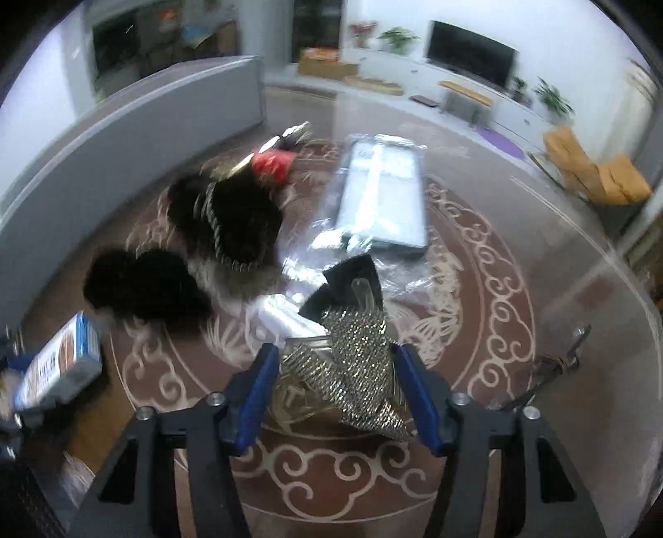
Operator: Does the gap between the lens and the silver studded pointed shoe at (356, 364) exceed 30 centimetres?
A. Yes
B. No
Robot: B
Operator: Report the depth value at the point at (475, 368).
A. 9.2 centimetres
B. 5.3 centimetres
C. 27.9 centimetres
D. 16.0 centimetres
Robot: D
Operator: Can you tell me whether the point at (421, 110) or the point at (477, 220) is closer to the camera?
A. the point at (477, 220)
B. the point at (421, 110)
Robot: A
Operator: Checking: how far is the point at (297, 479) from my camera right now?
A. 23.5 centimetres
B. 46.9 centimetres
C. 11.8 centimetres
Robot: C
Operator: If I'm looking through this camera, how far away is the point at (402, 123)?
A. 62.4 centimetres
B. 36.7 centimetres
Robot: B
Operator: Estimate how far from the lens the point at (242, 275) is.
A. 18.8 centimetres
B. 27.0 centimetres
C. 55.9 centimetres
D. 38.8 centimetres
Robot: A
